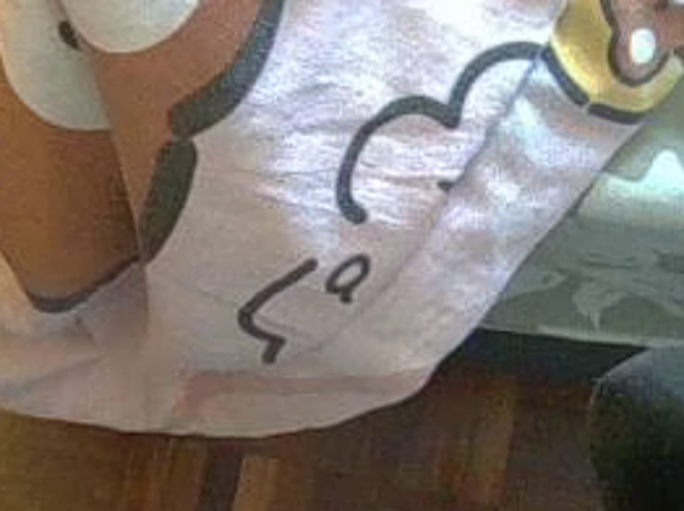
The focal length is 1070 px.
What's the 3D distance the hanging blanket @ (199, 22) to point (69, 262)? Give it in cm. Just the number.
8.3
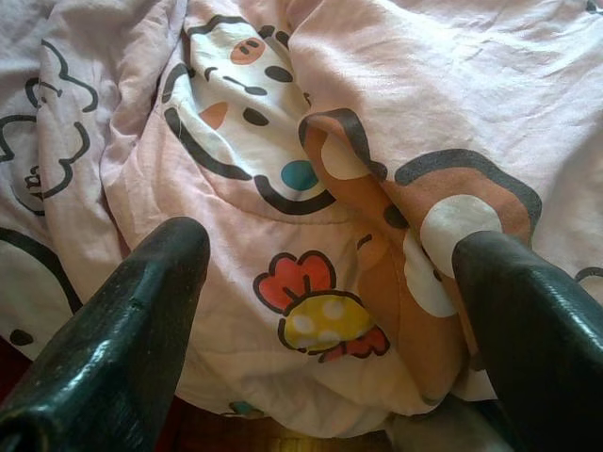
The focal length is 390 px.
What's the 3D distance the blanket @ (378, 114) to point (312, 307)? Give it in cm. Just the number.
13.0
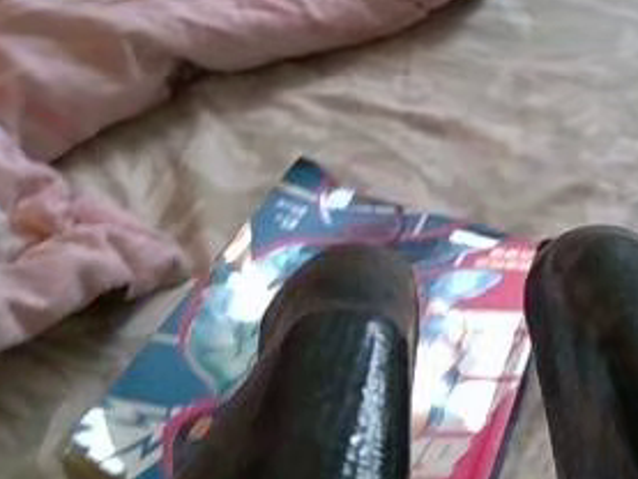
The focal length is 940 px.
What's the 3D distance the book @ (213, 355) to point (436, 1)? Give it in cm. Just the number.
36.7
